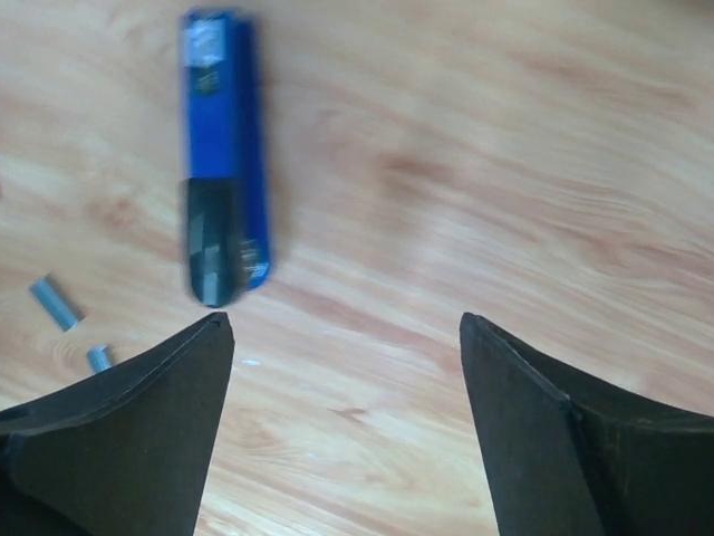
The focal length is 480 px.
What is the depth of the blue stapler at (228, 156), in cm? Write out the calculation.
Actual span ≈ 3.8 cm
Opposite edges: (187, 159), (262, 154)
Span in the image = √((262 − 187)² + (159 − 154)²) = 75 px
Distance = focal length × actual span ÷ span in the image = 480 × 3.8 ÷ 75 = 24.3 cm
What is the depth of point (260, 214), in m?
0.25
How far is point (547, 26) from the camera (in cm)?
25.2
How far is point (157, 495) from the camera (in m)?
0.09
